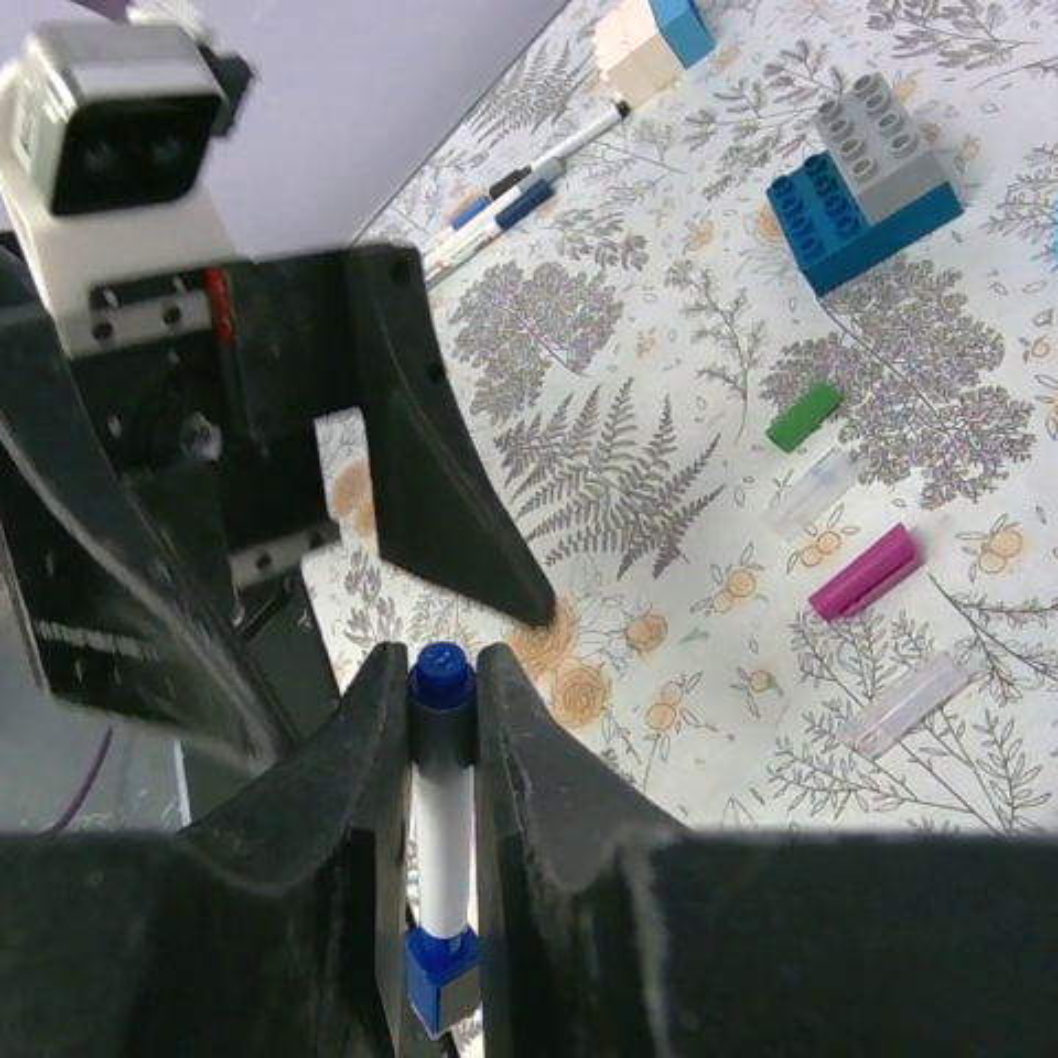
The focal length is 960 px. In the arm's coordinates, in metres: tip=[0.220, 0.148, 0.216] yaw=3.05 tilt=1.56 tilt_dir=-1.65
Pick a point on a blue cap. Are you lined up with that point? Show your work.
Blue cap: pixel (444, 671)
Where the gripper would land if lowered vertically: (928, 947)
Offset right in the image ≈ 0.012 m (measured parallel to the ground, though from here the point appears left of the landing spot)
Offset up in the image ≈ -0.014 m (measured parallel to the ground, though from here the point appears above the landing spot)
Image right, in the arm's axes = (cos(yaw), sin(yaw)) = (cos(3.05), sin(3.05)) = (-0.996, 0.091)
Image up, in the arm's axes = (-sin(yaw), cos(yaw)) = (-0.091, -0.996)
Move = offset right × image right + offset up × image up = 0.012 × (-0.996, 0.091) + (-0.014) × (-0.091, -0.996) = (-0.011, 0.015) m
Target = tip + move = (0.220, 0.148) + (-0.011, 0.015) = (0.209, 0.163) m
Length of the move = √((-0.011)² + 0.015²) = 0.019 m
Lined up (within 0.02 m)? 0.019 < 0.02, so yes
